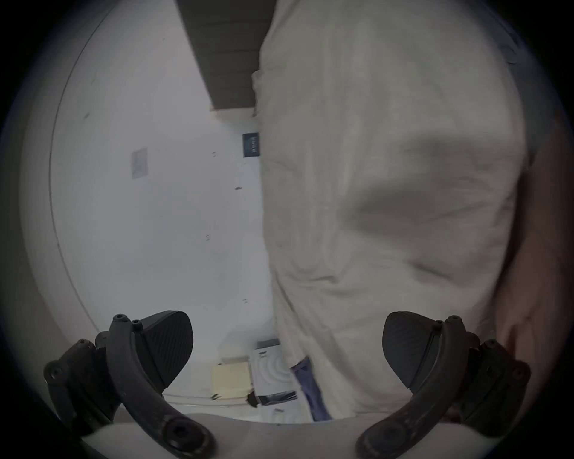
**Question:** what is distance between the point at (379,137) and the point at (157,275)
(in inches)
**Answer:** Around 65.5 inches, point to point.

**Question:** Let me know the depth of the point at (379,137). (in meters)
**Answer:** 0.133 meters.

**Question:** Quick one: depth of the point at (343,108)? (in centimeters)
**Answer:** That's 16.4 centimeters.

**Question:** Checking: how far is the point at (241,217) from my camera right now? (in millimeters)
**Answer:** Looks like 1242 millimeters.

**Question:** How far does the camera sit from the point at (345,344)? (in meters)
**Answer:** Somewhere near 0.255 meters.

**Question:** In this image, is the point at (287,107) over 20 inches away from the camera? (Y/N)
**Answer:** N

